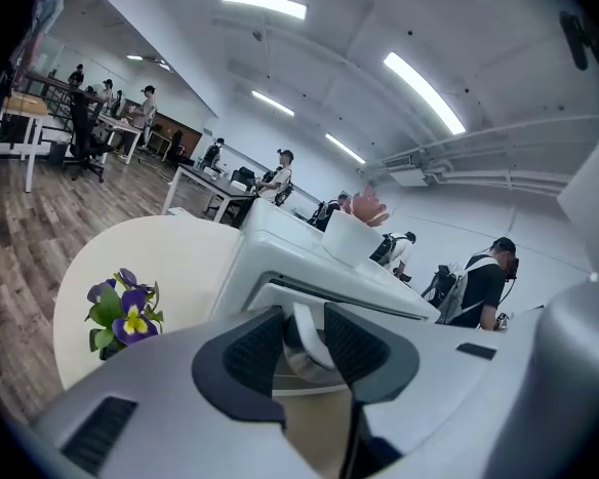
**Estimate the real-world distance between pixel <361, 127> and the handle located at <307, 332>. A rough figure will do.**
Approx. 14 ft

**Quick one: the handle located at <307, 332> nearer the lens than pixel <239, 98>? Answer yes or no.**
Yes

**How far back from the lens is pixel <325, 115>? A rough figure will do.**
Approx. 11 ft

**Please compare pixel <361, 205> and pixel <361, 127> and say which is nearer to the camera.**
Pixel <361, 205>

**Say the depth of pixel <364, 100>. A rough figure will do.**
Approx. 7 ft

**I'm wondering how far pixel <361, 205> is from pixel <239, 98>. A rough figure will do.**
Approx. 19 ft

